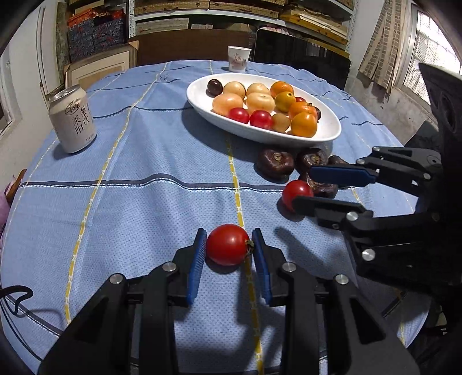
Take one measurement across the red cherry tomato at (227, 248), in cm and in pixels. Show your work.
Real size ~ 2.9 cm
Edge pixels: (227, 223), (227, 266)
Size in pixels = 266 - 223 = 43 px
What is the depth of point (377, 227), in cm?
7.1
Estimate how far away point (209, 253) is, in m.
0.114
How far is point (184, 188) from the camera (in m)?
0.165
